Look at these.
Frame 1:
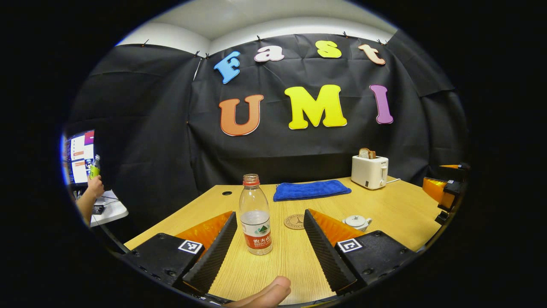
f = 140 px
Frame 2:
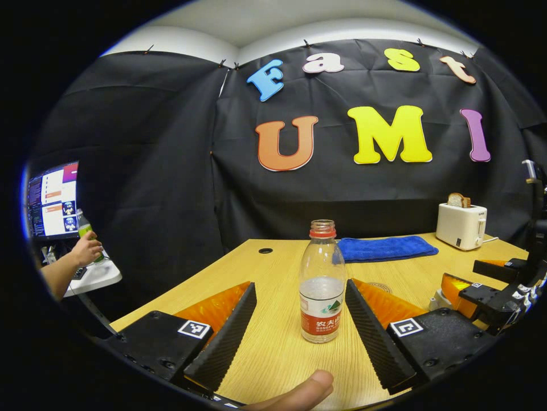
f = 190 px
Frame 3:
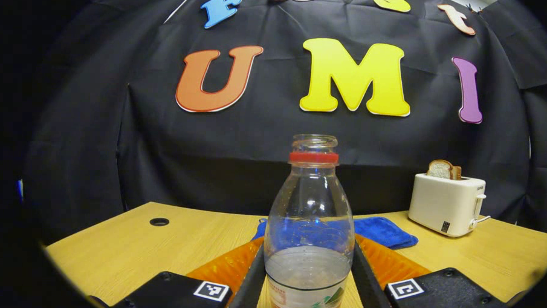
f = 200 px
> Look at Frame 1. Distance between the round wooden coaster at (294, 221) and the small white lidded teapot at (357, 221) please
roughly 7.5 inches
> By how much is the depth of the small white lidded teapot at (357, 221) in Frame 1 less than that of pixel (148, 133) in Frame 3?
13.3 inches
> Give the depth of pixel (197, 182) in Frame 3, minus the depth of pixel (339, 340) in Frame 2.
14.4 inches
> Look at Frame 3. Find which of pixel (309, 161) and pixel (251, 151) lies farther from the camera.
pixel (251, 151)
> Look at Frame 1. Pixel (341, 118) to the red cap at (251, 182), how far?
roughly 27.2 inches
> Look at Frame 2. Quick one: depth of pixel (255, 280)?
roughly 16.7 inches
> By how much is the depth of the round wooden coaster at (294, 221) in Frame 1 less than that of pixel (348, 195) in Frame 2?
11.6 inches
